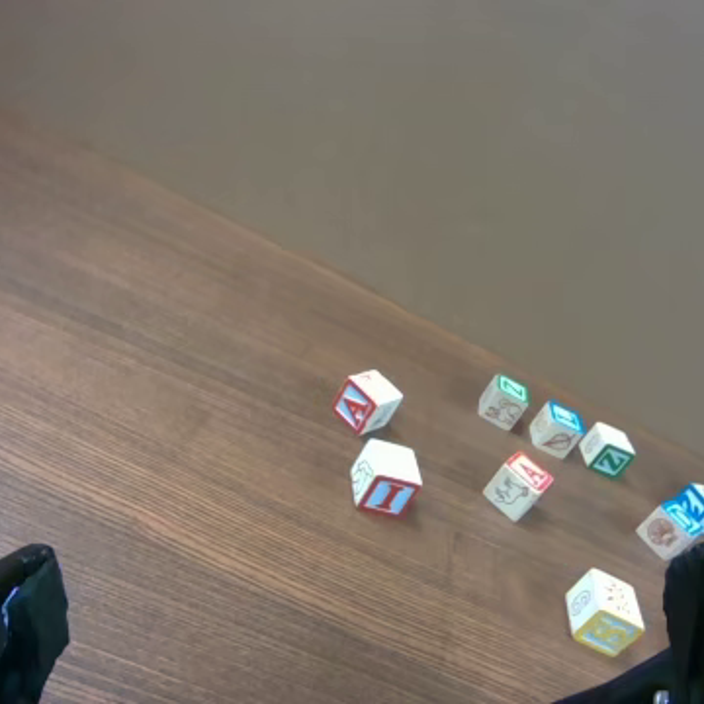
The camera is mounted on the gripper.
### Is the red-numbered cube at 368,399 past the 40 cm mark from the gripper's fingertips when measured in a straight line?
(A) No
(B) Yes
(A) No

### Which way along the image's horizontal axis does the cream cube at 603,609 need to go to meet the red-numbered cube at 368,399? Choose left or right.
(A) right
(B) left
(B) left

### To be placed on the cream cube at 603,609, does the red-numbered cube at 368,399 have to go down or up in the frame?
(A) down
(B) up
(A) down

